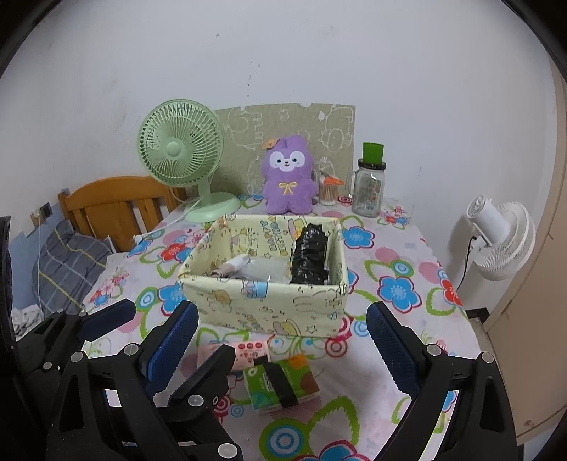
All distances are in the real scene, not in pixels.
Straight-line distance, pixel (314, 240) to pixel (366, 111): 47 centimetres.
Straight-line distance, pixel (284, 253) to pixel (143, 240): 39 centimetres.
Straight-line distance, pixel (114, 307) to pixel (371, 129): 67 centimetres.
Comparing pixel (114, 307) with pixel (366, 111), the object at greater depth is pixel (366, 111).
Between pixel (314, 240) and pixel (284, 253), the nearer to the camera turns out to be pixel (314, 240).
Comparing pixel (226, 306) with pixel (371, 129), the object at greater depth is pixel (371, 129).
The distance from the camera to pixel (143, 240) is 50 centimetres.
